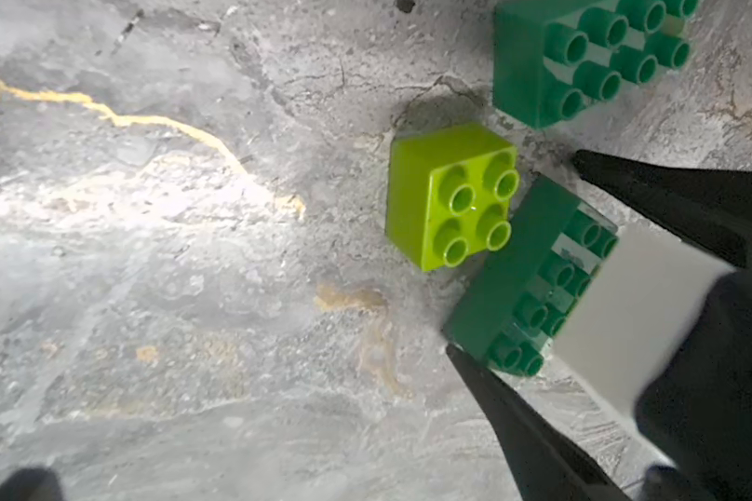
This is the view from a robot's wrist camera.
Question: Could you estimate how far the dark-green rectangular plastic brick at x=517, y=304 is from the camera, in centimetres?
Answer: about 20.8 cm

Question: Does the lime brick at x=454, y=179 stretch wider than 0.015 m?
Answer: yes

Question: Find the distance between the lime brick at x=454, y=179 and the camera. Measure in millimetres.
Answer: about 165 mm

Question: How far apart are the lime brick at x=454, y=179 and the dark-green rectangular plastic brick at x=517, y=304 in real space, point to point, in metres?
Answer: about 0.064 m

